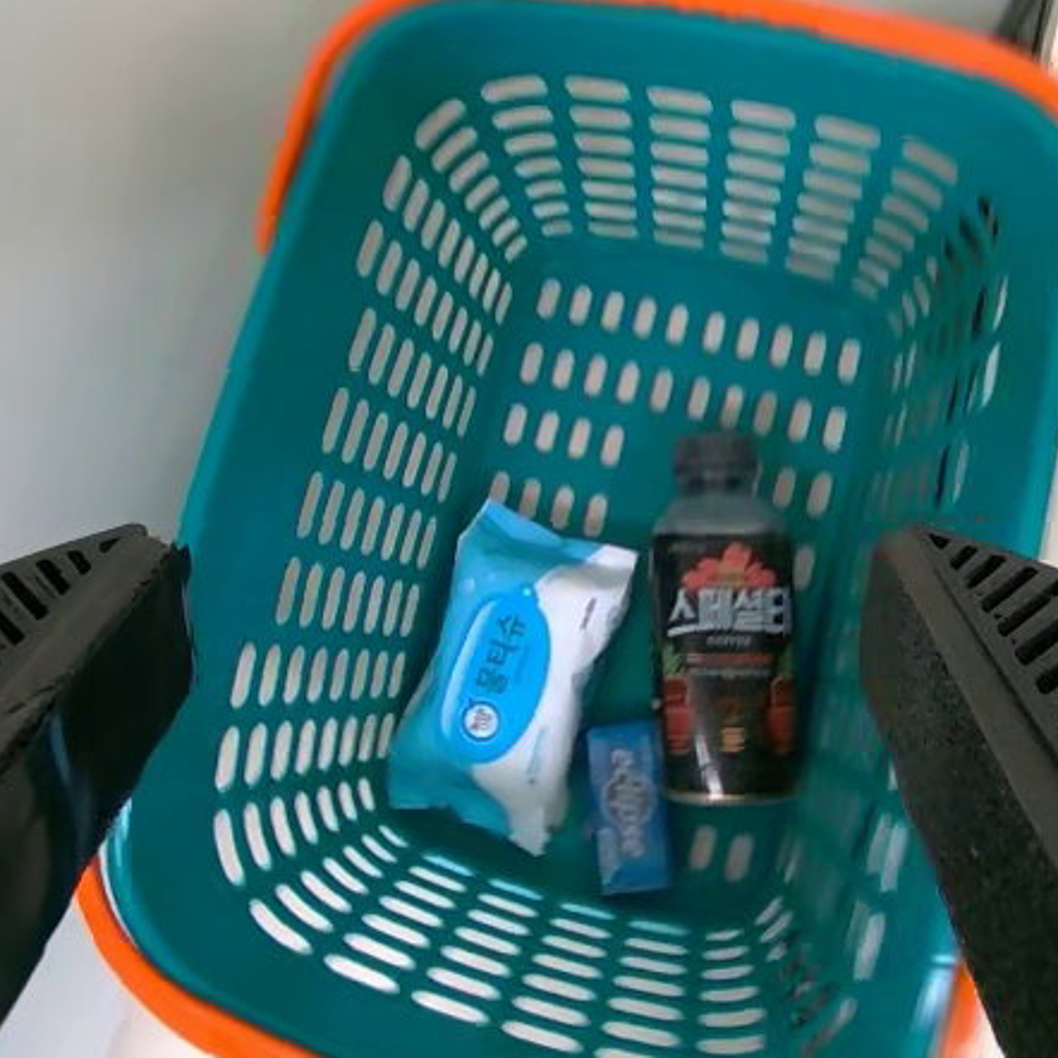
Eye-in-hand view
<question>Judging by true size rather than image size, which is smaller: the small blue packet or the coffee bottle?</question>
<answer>the small blue packet</answer>
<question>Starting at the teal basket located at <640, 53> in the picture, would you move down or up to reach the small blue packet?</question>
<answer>down</answer>
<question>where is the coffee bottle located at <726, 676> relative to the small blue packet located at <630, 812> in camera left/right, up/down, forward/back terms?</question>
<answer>4.0cm to the right / 7.3cm up / 3.7cm back</answer>
